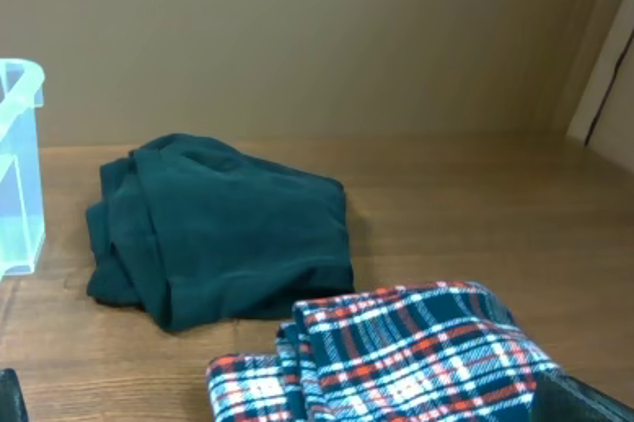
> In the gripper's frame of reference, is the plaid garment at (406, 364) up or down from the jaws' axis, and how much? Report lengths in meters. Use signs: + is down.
0.125
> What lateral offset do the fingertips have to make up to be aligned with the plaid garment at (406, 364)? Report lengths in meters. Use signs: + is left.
-0.061
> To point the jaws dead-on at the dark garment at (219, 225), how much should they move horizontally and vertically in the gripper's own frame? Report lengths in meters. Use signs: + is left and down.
0.054, 0.102
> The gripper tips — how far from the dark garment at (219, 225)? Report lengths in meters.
0.295
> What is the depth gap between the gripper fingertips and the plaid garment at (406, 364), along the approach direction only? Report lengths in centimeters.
15.2
